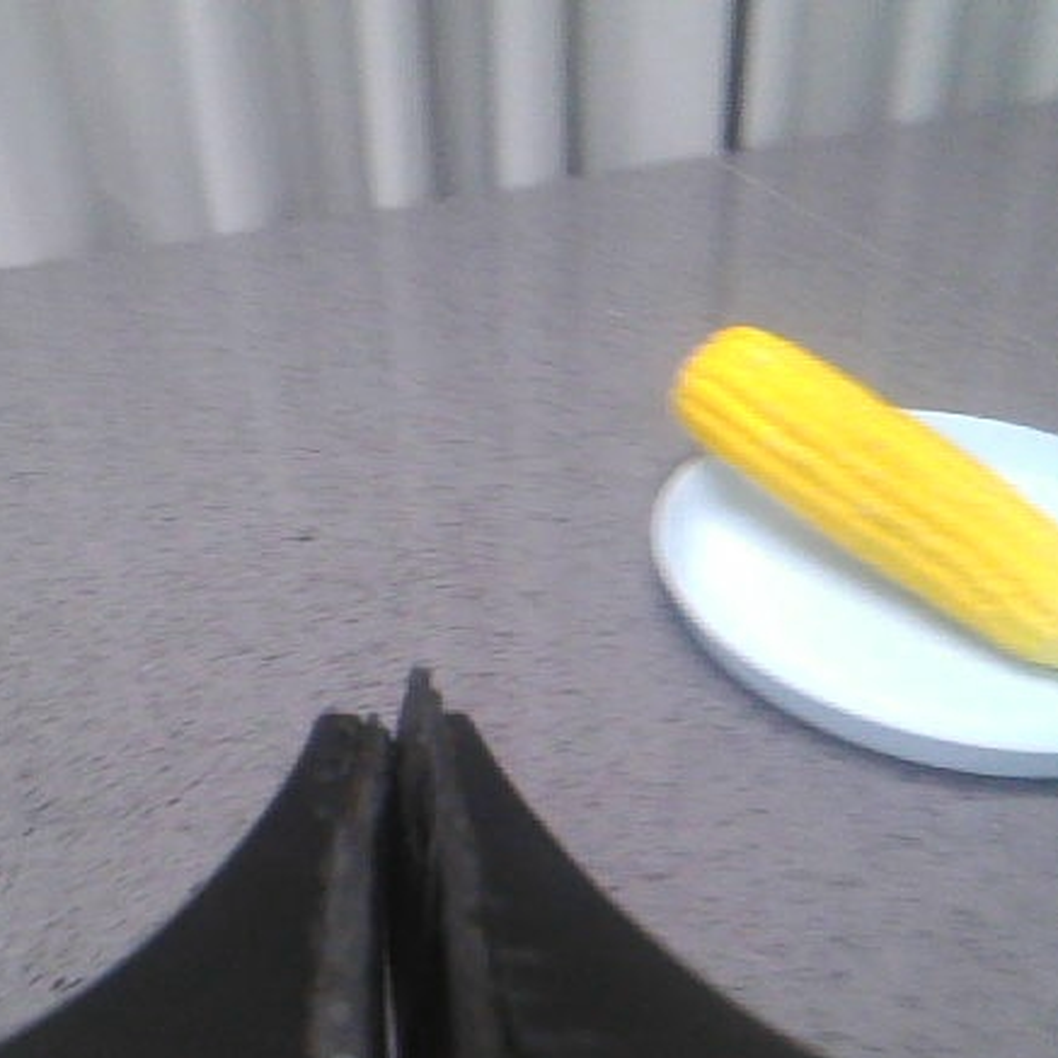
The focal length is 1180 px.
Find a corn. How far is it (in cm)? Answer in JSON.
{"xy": [894, 495], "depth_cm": 37.2}
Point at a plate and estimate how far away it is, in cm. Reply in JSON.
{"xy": [819, 635], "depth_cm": 37.7}
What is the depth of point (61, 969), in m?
0.299
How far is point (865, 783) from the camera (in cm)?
33.3
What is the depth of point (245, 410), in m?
0.537
